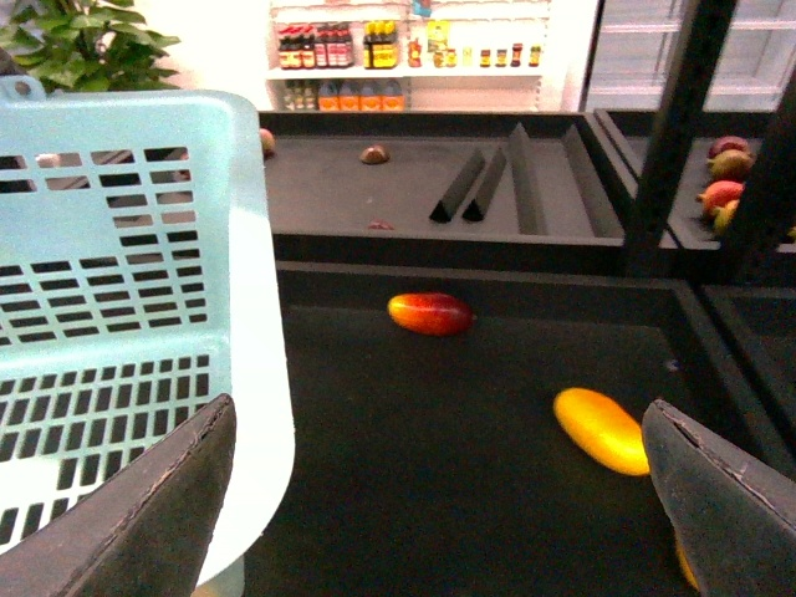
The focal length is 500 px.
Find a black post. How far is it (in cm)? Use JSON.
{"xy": [672, 124], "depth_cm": 63.9}
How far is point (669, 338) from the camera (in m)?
0.713
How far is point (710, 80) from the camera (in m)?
0.606
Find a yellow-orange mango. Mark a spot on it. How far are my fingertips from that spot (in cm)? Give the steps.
Where the fingertips would meet: pixel (437, 415), depth ≈ 10.0 cm
Yellow-orange mango: pixel (600, 429), depth ≈ 53.1 cm
Forward = object depth − fingertip depth = 53.1 − 10.0 = 43.1 cm
Right of the fingertips ≈ 20.9 cm
Down from the fingertips ≈ 11.2 cm
Straight-line distance = √(forward² + right² + down²) = √(43.1² + 20.9² + 11.2²) = 49.2 cm
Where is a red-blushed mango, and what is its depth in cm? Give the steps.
Position in the image: (429, 312)
Edges: (388, 314), (473, 314)
Size in the image = 473 − 388 = 85 px
True size ≈ 12.6 cm
Distance = focal length × true size / size in the image = 500 × 12.6 / 85 = 74.1 cm
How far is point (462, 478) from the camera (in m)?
0.548
